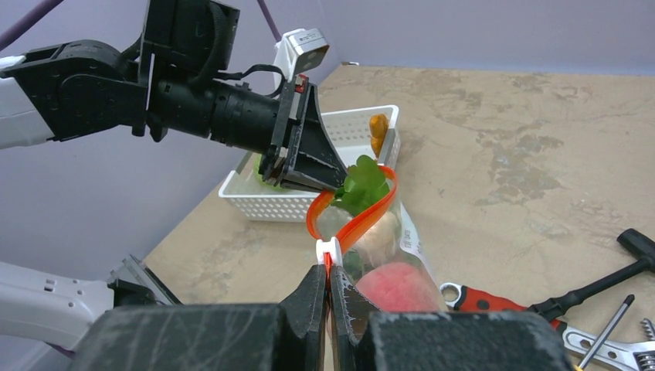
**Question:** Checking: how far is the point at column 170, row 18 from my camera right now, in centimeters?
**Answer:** approximately 25.5 centimeters

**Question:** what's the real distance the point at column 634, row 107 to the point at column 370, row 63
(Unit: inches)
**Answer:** approximately 23.3 inches

